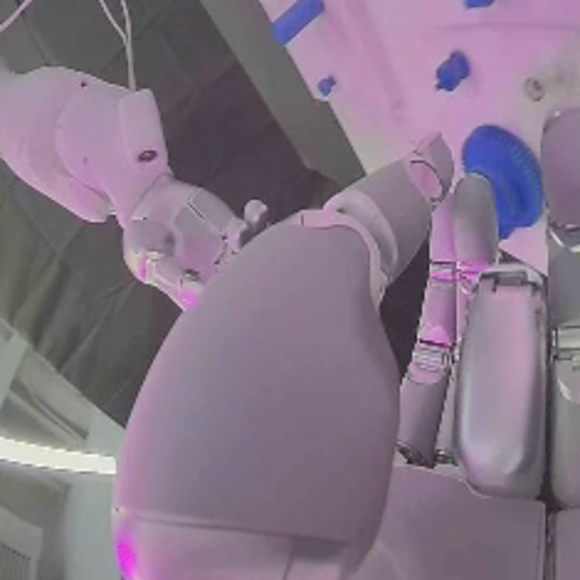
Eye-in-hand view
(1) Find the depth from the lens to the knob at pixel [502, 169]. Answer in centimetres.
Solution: Around 15.3 cm
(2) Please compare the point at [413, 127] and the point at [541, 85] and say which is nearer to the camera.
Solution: The point at [541, 85]
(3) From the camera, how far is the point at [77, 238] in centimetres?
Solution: Around 107.2 cm
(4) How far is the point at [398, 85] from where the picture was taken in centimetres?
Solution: Around 21.2 cm
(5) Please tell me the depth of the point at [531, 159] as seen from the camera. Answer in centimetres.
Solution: Around 13.8 cm
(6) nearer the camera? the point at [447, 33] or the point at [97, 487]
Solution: The point at [447, 33]
